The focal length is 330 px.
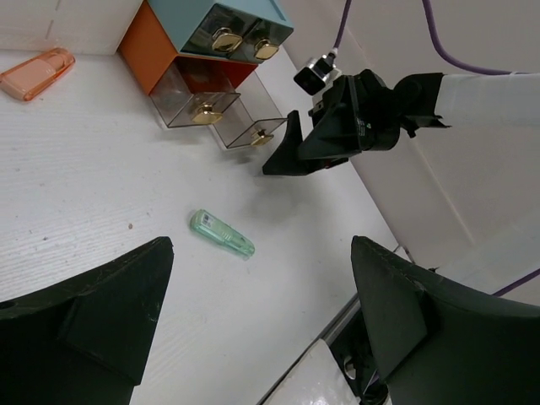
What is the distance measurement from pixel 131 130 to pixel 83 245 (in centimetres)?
14.7

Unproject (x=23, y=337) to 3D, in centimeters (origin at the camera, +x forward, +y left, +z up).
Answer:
(6.2, 4.7, -2.4)

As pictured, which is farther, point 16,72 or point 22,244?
point 16,72

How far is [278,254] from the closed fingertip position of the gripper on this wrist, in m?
0.292

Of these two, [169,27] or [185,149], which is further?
[185,149]

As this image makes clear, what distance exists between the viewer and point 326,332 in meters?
0.435

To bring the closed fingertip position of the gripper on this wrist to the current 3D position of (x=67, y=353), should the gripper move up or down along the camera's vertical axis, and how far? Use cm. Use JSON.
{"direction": "down", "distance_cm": 1.7}

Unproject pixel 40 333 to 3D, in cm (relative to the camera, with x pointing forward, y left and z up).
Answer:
(6.6, 4.7, -2.6)

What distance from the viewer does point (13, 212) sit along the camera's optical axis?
0.248 meters

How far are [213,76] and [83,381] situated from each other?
414mm

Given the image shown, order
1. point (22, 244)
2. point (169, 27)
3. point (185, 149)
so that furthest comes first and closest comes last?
point (185, 149) → point (169, 27) → point (22, 244)

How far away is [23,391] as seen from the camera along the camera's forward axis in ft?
0.215

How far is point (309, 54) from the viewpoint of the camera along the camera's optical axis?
0.773 metres

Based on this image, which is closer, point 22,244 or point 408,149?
point 22,244

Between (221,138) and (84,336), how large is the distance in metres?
0.405

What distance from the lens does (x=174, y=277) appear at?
12.46 inches

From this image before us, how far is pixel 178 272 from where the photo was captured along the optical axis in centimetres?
32.3

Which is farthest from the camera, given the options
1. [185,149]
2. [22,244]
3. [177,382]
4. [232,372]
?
[185,149]

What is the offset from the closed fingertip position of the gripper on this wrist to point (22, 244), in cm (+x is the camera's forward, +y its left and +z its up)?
(9.3, 18.0, -1.1)

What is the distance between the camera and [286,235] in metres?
0.469

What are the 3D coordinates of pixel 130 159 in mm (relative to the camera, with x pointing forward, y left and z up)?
(344, 148, 51)

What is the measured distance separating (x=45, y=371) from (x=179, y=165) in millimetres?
337

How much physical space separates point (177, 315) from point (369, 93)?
34.9cm

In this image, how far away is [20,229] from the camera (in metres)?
0.245

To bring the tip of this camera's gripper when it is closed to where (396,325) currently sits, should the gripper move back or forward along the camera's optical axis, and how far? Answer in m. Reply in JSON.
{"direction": "back", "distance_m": 0.053}

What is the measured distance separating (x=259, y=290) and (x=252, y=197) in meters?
0.133

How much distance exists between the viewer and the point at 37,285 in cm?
23.7
